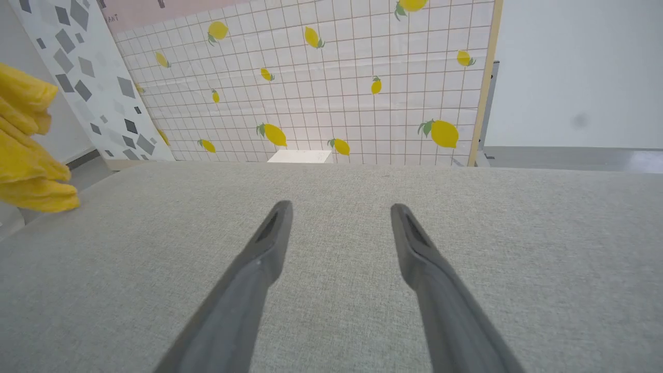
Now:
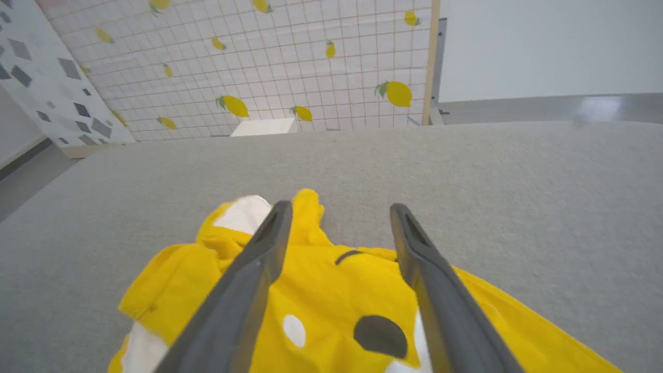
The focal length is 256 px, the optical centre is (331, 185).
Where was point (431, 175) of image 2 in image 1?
[520, 228]
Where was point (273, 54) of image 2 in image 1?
[318, 86]
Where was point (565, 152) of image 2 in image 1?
out of view
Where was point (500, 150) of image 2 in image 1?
[602, 204]
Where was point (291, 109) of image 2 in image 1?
[329, 141]
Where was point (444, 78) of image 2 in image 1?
[492, 121]
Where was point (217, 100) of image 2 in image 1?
[258, 128]
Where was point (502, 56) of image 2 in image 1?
[558, 102]
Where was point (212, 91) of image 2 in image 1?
[254, 119]
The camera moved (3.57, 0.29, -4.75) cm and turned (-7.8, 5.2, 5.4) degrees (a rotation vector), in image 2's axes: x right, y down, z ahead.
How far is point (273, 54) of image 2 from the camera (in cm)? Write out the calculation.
Match in image 1: (318, 86)
Lens distortion: small
Corrected for the turn = (318, 86) rotated by (7.8, -5.2, -5.4) degrees = (281, 45)
Parallax in y = 45 - 54 = -9 px, too small to triangulate
Depth by eye ≈ 81.3 cm
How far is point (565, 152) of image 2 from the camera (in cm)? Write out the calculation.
Match in image 1: out of view, so can't triangulate
Depth by eye ≈ 29.3 cm
